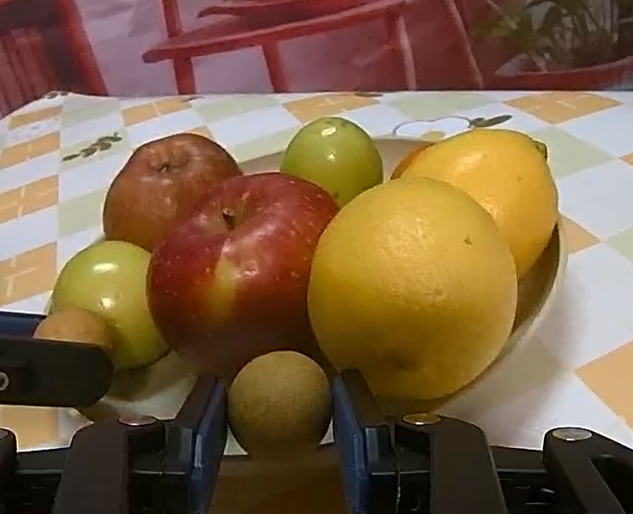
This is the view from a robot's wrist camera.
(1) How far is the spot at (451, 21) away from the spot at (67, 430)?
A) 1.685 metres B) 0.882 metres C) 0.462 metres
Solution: B
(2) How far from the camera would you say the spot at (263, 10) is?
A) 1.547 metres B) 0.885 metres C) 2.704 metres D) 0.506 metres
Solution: B
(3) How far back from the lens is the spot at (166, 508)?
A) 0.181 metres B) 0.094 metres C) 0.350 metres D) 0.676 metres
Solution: B
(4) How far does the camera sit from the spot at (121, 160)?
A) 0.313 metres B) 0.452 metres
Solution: B
